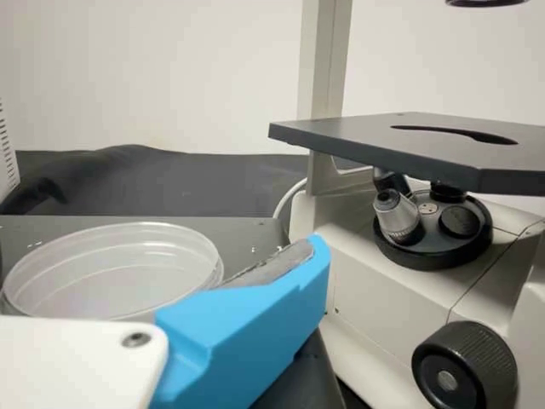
Which one's nearer, the objective turret at (426, 221) or the spot at pixel (56, 165)? Answer: the objective turret at (426, 221)
Estimate, in the real 3D scene, the distance from the objective turret at (426, 221) to the spot at pixel (472, 209). Report lengths in m. Answer: 0.03 meters
The spot at pixel (470, 282) — depth (m)? Answer: 0.21 meters
Depth of the spot at pixel (335, 107) from the viewer (m)? Answer: 0.31 meters
